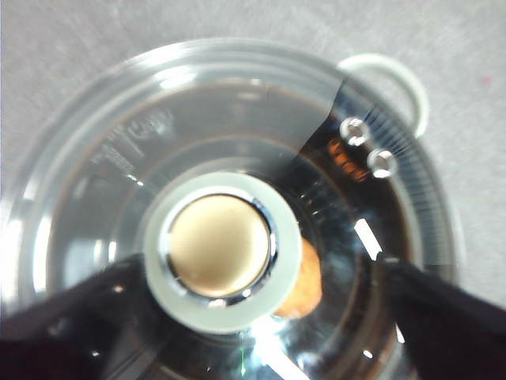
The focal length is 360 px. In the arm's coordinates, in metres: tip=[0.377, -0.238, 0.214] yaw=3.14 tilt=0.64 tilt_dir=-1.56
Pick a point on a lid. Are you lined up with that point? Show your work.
Lid: pixel (239, 164)
Where the gripper would land if lowered vertically: (259, 264)
Gap right in the image ≈ -0.015 m
Gap up in the image ≈ 0.087 m
Image right, in the arm's axes = (cos(yaw), sin(yaw)) = (cos(3.14), sin(3.14)) = (-1.000, 0.002)
Image up, in the arm's axes = (-sin(yaw), cos(yaw)) = (-0.002, -1.000)
Move = gap right × image right + gap up × image up = -0.015 × (-1.000, 0.002) + 0.087 × (-0.002, -1.000) = (0.015, -0.087) m
New position = tip + move = (0.377, -0.238) + (0.015, -0.087) = (0.392, -0.325) m
Length of the move = √(0.015² + (-0.087)²) = 0.088 m
Lined up (within 0.02 m)? 0.088 ≥ 0.02, so no
